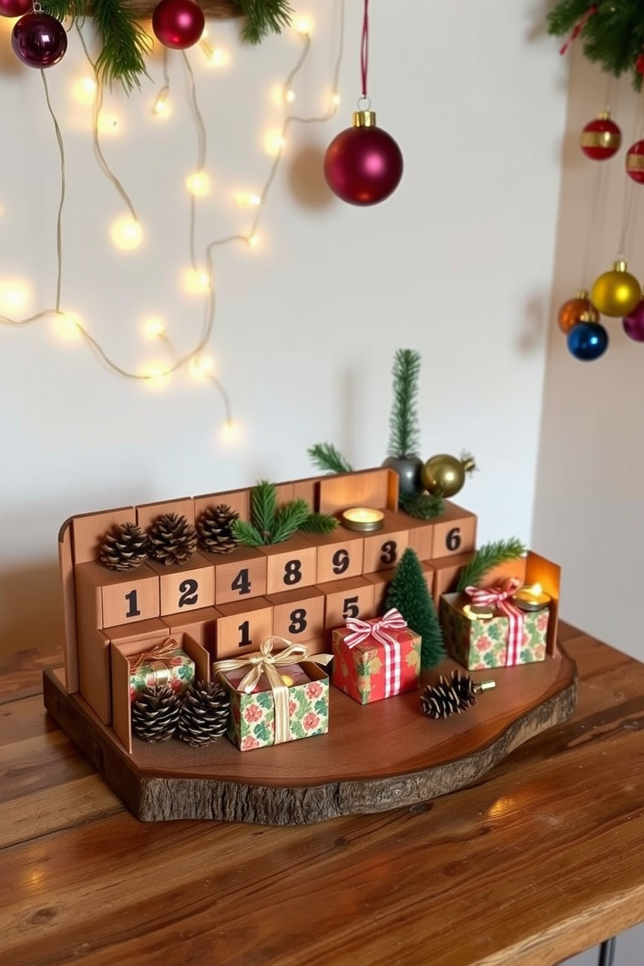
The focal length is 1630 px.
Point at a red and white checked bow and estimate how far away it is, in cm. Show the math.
Pixel: (505, 611)
Edges: (493, 587), (517, 663)
Span in the image = √((517 − 493)² + (663 − 587)²) = 80 px
Real span ≈ 6.5 cm
Distance from the camera = focal length × real span / span in the image = 1630 × 6.5 / 80 = 132.4 cm
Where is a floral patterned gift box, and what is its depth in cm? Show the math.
Pixel: (275, 696)
Edges: (231, 709), (327, 680)
Span in the image = √((327 − 231)² + (709 − 680)²) = 100 px
Real span ≈ 7.6 cm
Distance from the camera = focal length × real span / span in the image = 1630 × 7.6 / 100 = 123.9 cm
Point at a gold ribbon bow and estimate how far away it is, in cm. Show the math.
Pixel: (272, 675)
Edges: (263, 641), (285, 740)
Span in the image = √((285 − 263)² + (740 − 641)²) = 101 px
Real span ≈ 7.7 cm
Distance from the camera = focal length × real span / span in the image = 1630 × 7.7 / 101 = 124.3 cm
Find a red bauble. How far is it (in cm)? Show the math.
Pixel: (363, 162)
Edges: (361, 204), (365, 111)
Span in the image = √((365 − 361)² + (204 − 111)²) = 93 px
Real span ≈ 8.3 cm
Distance from the camera = focal length × real span / span in the image = 1630 × 8.3 / 93 = 145.5 cm
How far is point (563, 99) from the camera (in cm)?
173.0
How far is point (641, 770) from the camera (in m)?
1.269
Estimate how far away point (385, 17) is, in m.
1.572
